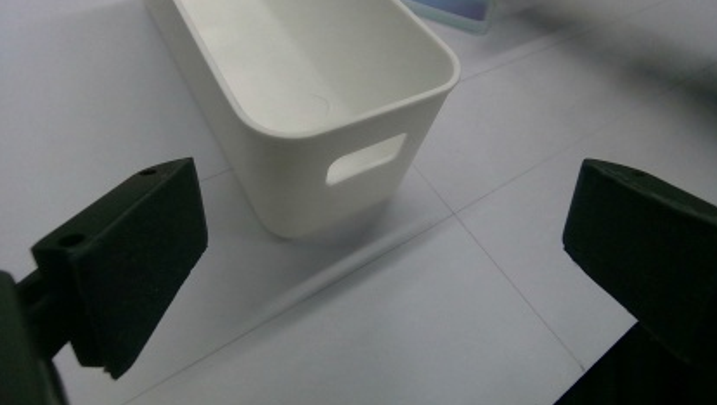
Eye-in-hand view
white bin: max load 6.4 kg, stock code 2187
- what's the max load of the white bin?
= the white bin's max load is 6.4 kg.
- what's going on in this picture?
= an empty white plastic bin sits on a pale surface with faint lines, with two dark gripper fingers on either side of the view and part of a bluish object at the top.
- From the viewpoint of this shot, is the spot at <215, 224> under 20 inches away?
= yes
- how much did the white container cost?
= can't tell from the photo
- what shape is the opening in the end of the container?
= it's an elongated slot with rounded corners.
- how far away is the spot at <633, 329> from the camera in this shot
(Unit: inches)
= 8.4
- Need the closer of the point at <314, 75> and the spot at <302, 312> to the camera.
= spot at <302, 312>
